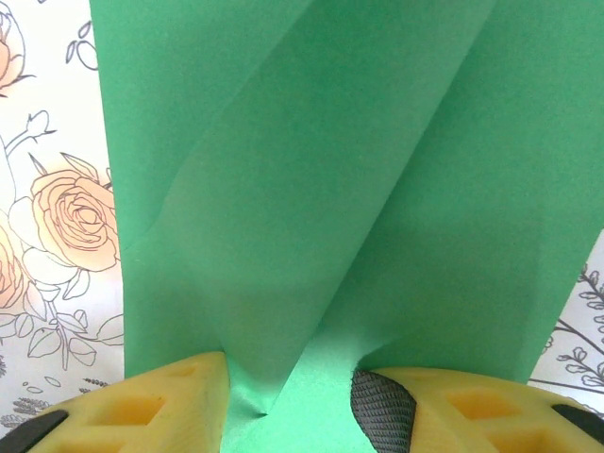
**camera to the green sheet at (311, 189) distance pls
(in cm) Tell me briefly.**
Looks like 6.8 cm.

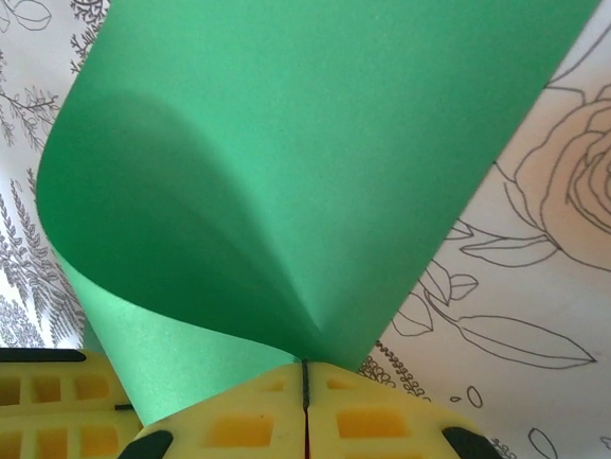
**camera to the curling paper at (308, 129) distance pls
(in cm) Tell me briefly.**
Looks like 7.5 cm.

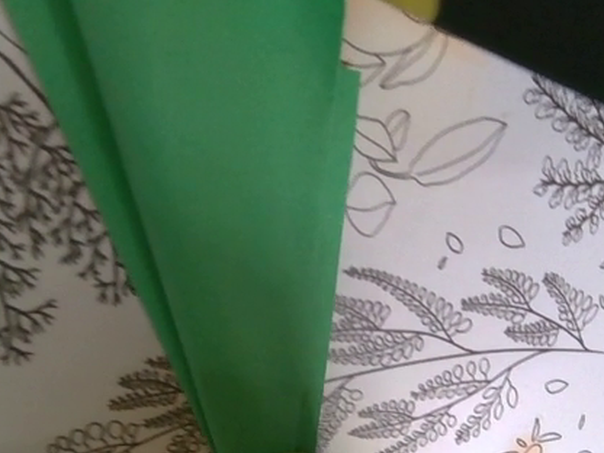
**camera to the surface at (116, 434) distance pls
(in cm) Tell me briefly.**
Looks like 7.7 cm.

